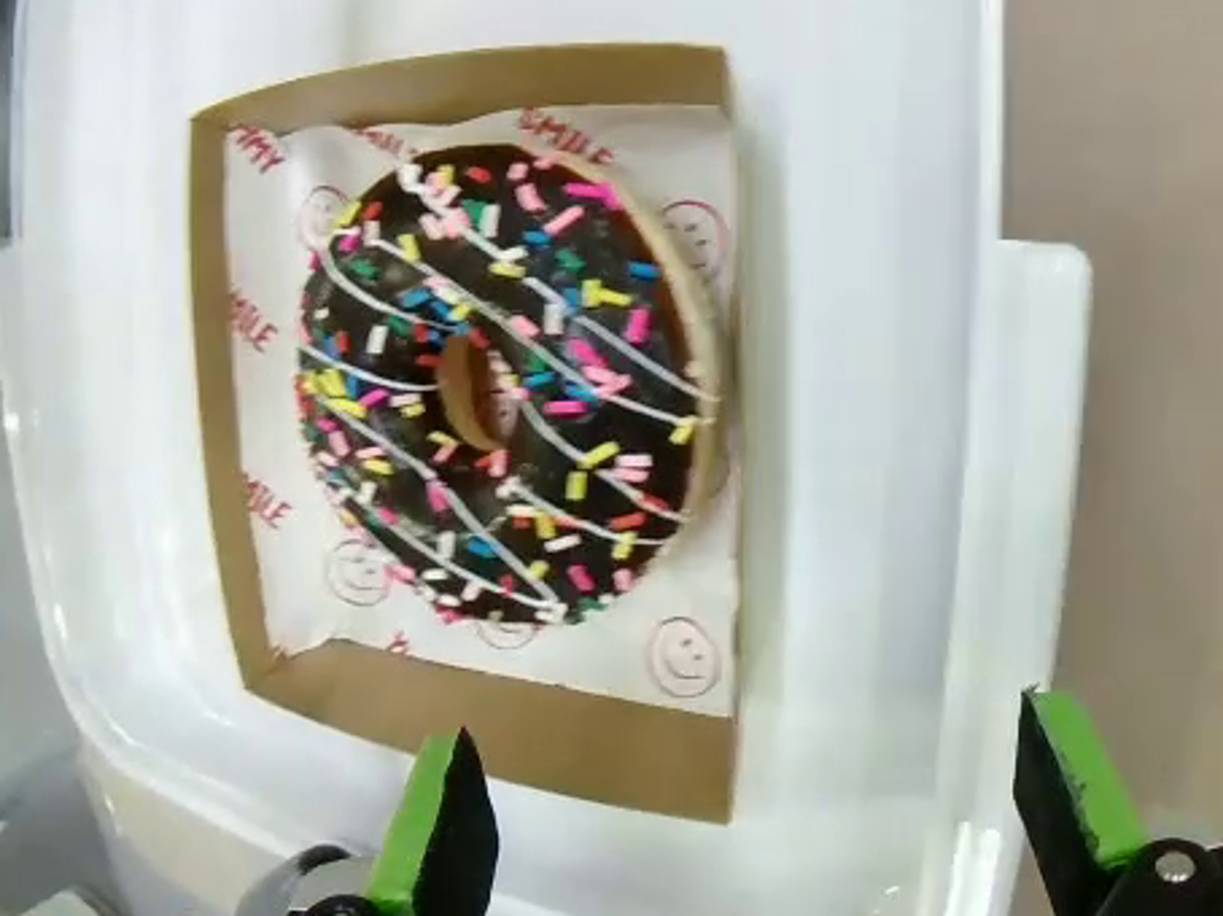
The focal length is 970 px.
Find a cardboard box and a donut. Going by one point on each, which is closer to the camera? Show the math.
Cardboard box: pixel (599, 747), depth ≈ 20.2 cm
Donut: pixel (507, 362), depth ≈ 16.7 cm
Depths: 16.7 < 20.2
Closer to the camera: donut
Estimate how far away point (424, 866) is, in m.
0.104
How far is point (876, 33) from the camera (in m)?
0.165
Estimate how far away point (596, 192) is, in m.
0.161
